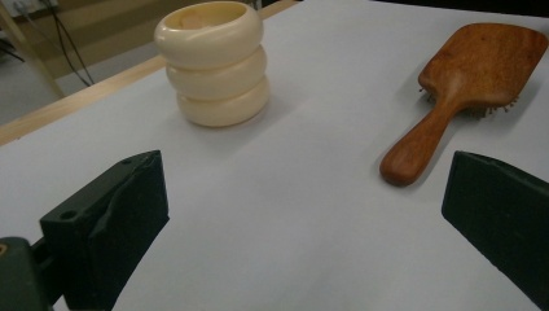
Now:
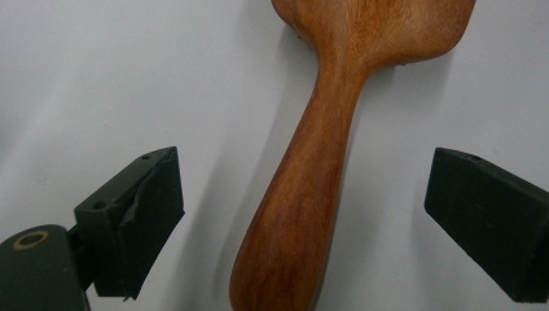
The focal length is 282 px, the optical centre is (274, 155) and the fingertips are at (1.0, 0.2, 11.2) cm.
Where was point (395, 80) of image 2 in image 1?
[479, 125]
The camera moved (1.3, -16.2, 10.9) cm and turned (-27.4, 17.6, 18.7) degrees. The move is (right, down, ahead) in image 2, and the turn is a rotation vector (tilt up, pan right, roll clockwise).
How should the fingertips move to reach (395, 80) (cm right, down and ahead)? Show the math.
Match in image 1: (479, 125)
Lens distortion: small
Corrected for the turn = (479, 125) rotated by (27.4, -17.6, -18.7) degrees = (355, -71)
Shift in y = -71 - 80 = -151 px
Pixels from centre = -71 - 155 = -226 px
Depth = (focal length · move down - pixels from centre · move ahead) / shift = (282 · (-16.2) - (-226) · 10.9) / (-151) = (-4568.4 - (-2463.4)) / (-151) = -2105 / (-151) = 13.9 cm
Right of the camera = (x - centre x) · depth / focal length = (395 - 274) · 13.9 / 282 = 6.0 cm
Down from the camera = (y - centre y) · depth / focal length = (80 - 155) · 13.9 / 282 = -3.7 cm
From the fingertips = (right, down, depth) - fingertips = (6.0, -3.7, 13.9) - (1.0, 0.2, 11.2) = (5.0, -3.9, 2.7) cm
Between the fingers? no
